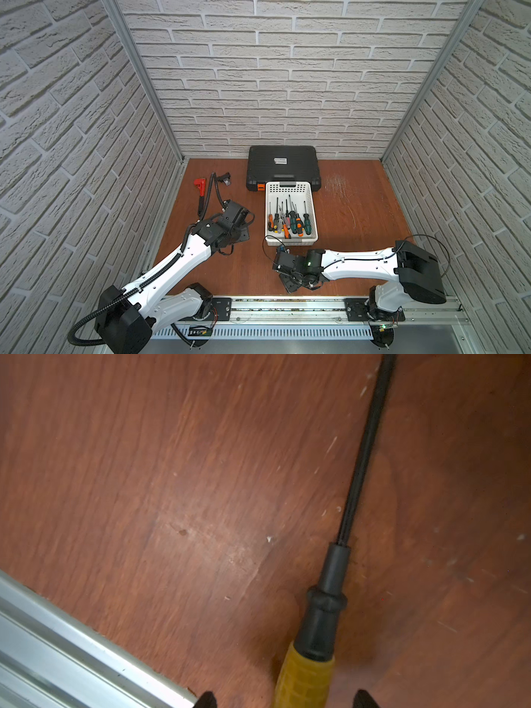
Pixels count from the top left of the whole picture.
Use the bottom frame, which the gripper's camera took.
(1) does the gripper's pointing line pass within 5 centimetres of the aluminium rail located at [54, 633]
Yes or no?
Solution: No
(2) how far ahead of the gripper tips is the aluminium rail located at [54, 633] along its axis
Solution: The aluminium rail located at [54, 633] is 0.042 metres ahead.
